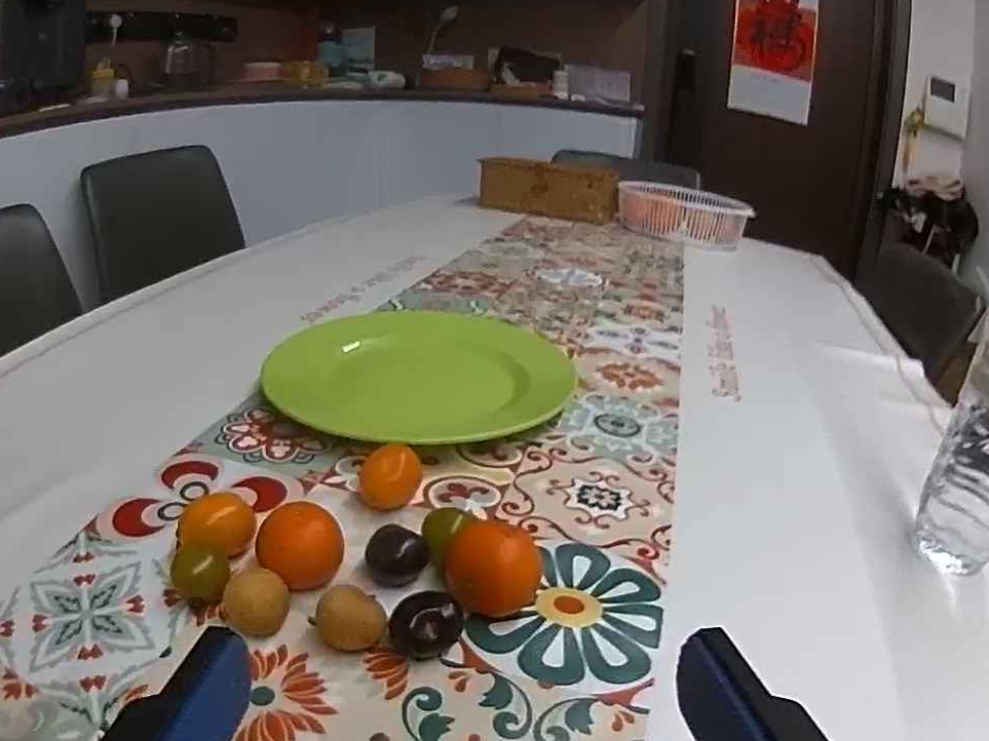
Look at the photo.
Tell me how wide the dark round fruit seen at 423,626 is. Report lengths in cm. Roughly 2.9 centimetres
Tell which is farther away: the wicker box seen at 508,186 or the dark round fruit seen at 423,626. The wicker box
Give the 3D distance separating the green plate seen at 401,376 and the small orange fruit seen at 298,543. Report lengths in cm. Roughly 22.3 centimetres
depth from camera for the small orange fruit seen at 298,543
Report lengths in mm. Roughly 260 millimetres
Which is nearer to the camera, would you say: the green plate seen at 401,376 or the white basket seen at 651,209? The green plate
